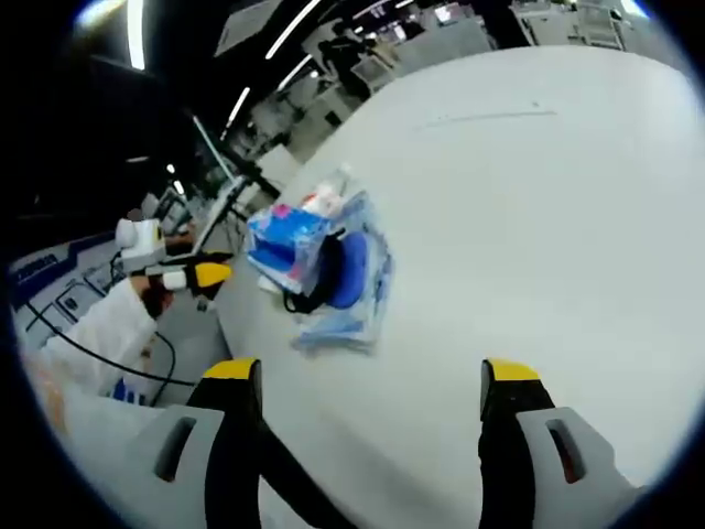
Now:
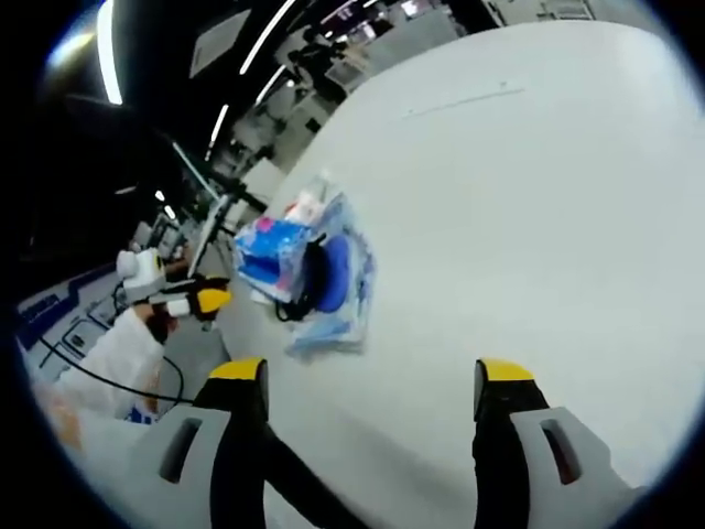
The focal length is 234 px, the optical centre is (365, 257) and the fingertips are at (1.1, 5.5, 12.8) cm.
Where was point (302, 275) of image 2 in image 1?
[316, 267]
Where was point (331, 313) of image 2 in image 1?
[343, 309]
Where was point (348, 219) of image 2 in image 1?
[368, 217]
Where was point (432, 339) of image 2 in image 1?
[446, 347]
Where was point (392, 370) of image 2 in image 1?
[403, 374]
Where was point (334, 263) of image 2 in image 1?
[350, 259]
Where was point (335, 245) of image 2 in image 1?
[353, 241]
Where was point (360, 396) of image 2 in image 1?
[367, 397]
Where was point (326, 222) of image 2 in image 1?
[346, 217]
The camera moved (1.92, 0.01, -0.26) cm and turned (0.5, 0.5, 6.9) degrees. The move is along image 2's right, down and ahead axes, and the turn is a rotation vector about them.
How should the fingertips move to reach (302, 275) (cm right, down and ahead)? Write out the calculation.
Match in image 1: (316, 267)
Lens distortion: too large to triangulate
Depth by eye ≈ 28.4 cm
Right of the camera ≈ -7.9 cm
Down from the camera ≈ 2.2 cm
Offset = (right, down, depth) - fingertips = (-7.9, 2.2, 28.4) - (1.1, 5.5, 12.8) = (-9.0, -3.3, 15.6) cm
Between the fingers? no
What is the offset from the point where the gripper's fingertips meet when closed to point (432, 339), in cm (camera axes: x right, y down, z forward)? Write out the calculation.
Match in image 1: (446, 347)
Lens distortion: too large to triangulate
Depth by eye ≈ 17.5 cm
Right of the camera ≈ 5.4 cm
Down from the camera ≈ 6.7 cm
Offset = (right, down, depth) - fingertips = (5.4, 6.7, 17.5) - (1.1, 5.5, 12.8) = (4.3, 1.2, 4.7) cm
Between the fingers? no
